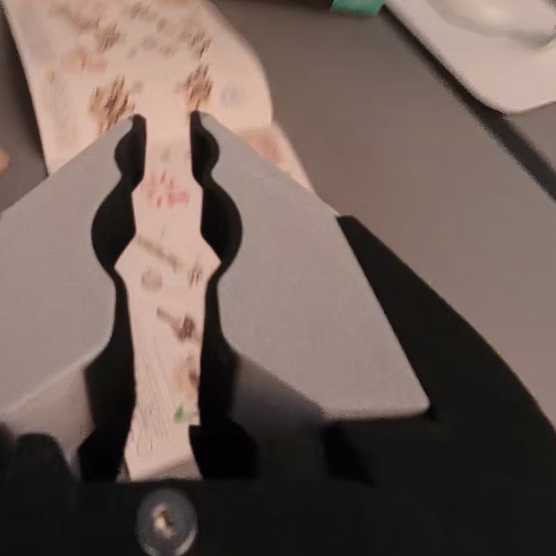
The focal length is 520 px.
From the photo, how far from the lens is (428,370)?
7.8 centimetres

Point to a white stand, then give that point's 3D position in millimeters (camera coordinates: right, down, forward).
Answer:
[491, 15], at (170, -221, 431)

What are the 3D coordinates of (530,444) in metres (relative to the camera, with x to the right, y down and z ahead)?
(0.027, 0.017, 0.074)

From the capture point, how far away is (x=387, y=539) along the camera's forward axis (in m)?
0.059

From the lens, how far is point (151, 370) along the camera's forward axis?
23.2 centimetres

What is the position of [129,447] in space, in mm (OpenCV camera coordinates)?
(-63, 65, 218)

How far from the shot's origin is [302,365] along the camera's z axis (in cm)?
7.6

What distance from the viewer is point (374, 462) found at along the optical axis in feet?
0.224

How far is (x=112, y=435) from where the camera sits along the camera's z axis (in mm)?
217

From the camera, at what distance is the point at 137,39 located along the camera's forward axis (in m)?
0.289

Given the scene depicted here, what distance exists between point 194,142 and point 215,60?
0.204 meters

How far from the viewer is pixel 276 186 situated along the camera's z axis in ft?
0.343

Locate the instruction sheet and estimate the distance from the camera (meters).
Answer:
(132, 55), 0.279 meters
